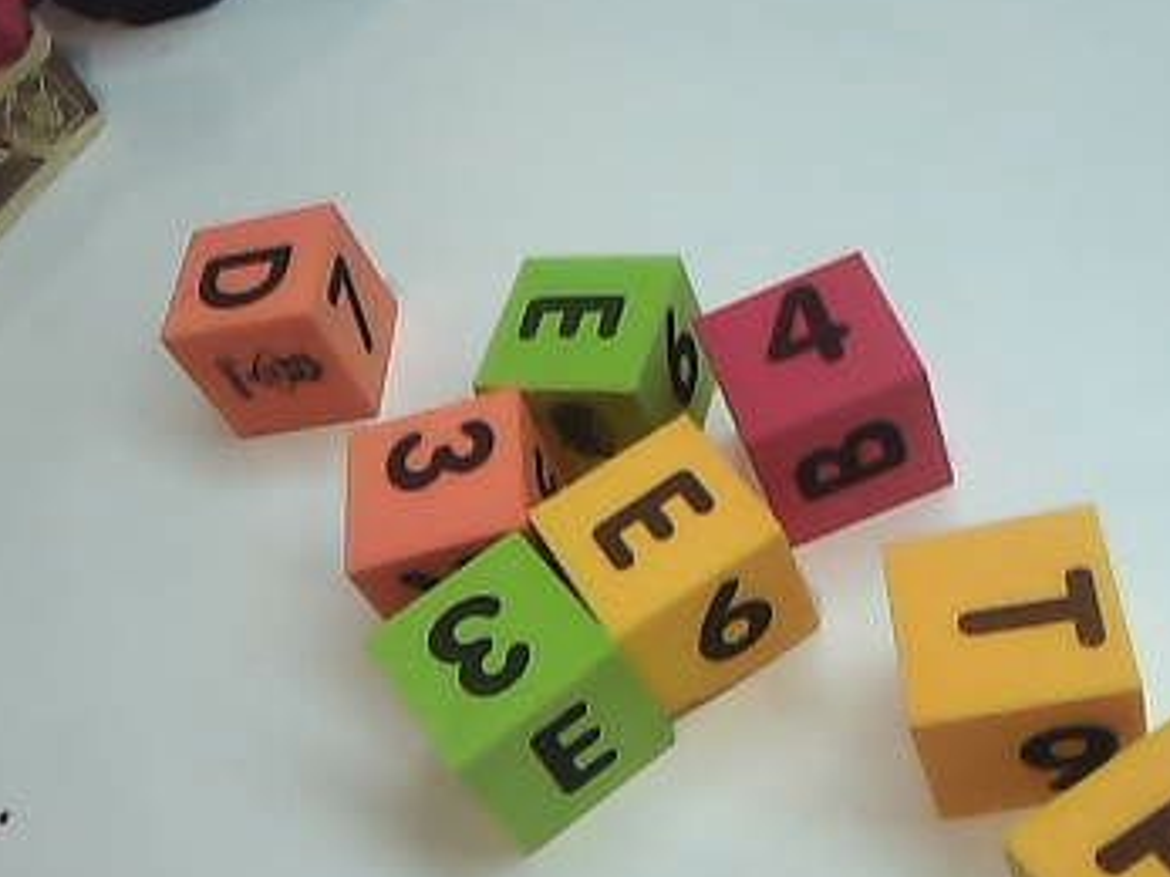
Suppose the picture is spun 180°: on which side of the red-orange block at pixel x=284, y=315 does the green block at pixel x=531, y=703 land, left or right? left
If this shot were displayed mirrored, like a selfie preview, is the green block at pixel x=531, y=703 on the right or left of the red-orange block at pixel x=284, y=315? left
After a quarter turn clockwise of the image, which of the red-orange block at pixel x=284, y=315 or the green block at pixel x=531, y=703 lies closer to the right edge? the red-orange block
